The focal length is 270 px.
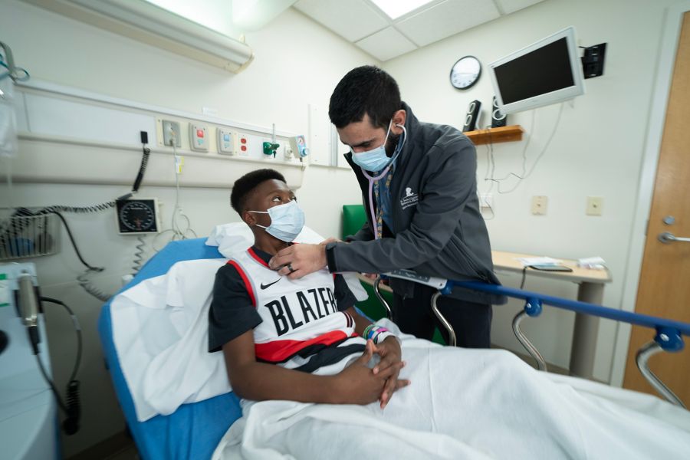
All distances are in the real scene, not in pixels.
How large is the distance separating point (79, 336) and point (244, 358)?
746 millimetres

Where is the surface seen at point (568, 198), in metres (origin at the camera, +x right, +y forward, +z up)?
(1.66, 2.01, 0.24)

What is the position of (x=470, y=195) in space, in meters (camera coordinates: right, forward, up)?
(0.47, 1.02, 0.13)

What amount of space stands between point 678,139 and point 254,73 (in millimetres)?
2736

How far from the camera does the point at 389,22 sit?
226 cm

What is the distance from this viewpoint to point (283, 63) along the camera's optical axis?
2076 millimetres

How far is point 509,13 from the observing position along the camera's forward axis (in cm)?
214

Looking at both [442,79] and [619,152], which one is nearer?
[619,152]

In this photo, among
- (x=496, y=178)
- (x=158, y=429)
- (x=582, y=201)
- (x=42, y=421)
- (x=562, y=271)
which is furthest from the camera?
(x=496, y=178)

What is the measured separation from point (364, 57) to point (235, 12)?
4.61ft

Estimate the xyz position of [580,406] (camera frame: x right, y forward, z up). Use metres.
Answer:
(0.57, 0.65, -0.42)

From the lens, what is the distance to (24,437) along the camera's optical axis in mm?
518

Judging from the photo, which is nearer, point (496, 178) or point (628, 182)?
point (628, 182)

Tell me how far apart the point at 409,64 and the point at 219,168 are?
2194 millimetres

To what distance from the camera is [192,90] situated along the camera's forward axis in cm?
159

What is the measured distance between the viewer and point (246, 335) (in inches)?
33.5

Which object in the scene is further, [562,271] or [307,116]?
[307,116]

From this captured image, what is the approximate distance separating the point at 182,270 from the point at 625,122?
108 inches

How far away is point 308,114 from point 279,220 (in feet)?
5.04

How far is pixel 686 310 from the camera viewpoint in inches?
67.6

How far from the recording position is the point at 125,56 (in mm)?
1362

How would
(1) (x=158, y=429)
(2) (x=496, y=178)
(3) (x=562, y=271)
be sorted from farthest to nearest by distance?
(2) (x=496, y=178)
(3) (x=562, y=271)
(1) (x=158, y=429)

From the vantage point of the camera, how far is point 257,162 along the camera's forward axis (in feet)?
5.99
